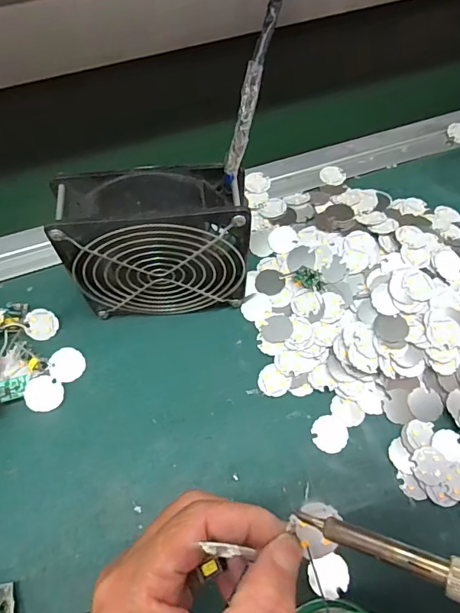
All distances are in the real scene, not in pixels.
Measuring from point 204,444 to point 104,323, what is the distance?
0.12m

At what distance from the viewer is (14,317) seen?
13.35 inches

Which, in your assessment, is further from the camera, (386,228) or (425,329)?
(386,228)

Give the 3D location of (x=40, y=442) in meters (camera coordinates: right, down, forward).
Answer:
(-0.132, 0.095, 0.307)

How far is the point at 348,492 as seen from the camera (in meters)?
0.30

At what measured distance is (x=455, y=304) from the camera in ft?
1.07

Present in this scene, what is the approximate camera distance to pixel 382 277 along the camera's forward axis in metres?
0.34

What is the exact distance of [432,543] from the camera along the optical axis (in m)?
0.28

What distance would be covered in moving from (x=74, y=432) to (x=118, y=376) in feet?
0.16

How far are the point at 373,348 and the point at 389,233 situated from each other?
102mm

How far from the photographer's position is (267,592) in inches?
6.36

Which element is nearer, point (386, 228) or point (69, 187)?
point (69, 187)

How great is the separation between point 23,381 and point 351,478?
0.24 m

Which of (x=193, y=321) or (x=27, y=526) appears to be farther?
(x=193, y=321)

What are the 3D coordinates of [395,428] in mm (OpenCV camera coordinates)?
(118, 87, 315)

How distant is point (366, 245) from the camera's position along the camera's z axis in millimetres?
353

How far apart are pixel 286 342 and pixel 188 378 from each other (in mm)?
80

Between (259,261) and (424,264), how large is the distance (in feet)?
0.43

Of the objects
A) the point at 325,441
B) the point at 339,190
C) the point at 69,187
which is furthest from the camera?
the point at 339,190

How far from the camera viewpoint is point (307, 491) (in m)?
0.30

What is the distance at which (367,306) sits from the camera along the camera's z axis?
13.14 inches

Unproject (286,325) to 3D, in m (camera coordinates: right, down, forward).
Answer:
(0.044, 0.015, 0.344)

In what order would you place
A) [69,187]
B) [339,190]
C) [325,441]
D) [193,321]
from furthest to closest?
[339,190], [193,321], [325,441], [69,187]
